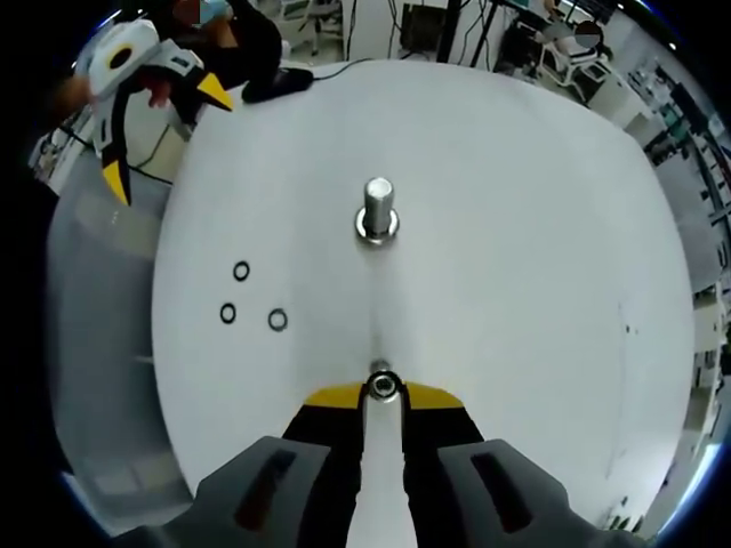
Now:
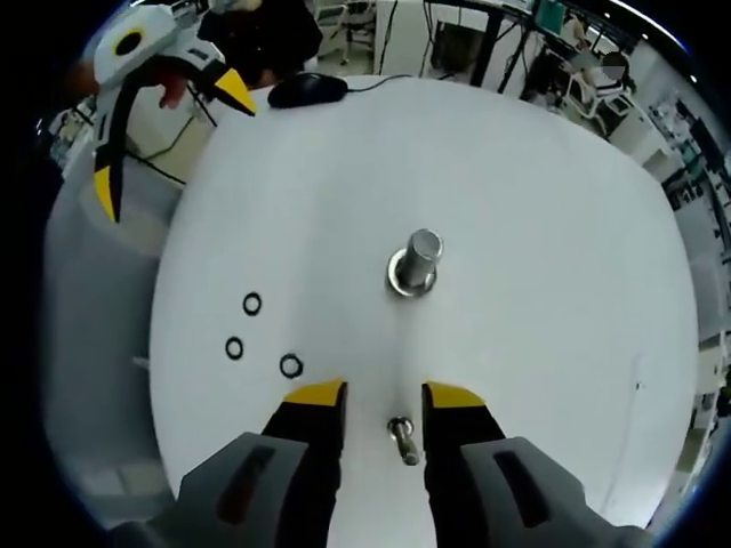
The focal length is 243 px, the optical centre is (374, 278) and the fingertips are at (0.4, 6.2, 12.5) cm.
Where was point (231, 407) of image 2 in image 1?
[228, 370]
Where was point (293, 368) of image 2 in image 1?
[280, 321]
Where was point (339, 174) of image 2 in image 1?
[310, 151]
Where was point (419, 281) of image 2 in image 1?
[384, 227]
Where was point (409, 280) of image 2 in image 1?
[375, 228]
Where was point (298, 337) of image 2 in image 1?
[284, 293]
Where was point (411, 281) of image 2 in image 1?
[377, 228]
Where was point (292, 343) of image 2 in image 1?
[279, 299]
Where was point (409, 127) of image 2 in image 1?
[373, 104]
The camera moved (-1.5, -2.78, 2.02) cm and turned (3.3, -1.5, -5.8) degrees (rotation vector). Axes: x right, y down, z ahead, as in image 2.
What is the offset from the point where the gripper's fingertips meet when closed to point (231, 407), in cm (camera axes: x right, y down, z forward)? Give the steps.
Same point in image 1: (228, 370)
Lens distortion: too large to triangulate
Depth ≈ 15.3 cm
Right of the camera ≈ -11.8 cm
Down from the camera ≈ 10.5 cm
From the fingertips = (right, down, depth) − fingertips = (-11.8, 10.5, 15.3) − (0.4, 6.2, 12.5) = (-12.2, 4.3, 2.8) cm
If I closed now, would that point be between the fingertips? no
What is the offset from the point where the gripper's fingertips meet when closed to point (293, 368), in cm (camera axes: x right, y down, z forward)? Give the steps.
Same point in image 1: (280, 321)
Lens distortion: too large to triangulate
Depth ≈ 16.5 cm
Right of the camera ≈ -6.1 cm
Down from the camera ≈ 6.7 cm
From the fingertips = (right, down, depth) − fingertips = (-6.1, 6.7, 16.5) − (0.4, 6.2, 12.5) = (-6.5, 0.5, 4.0) cm
If I closed now, would that point be between the fingertips? no
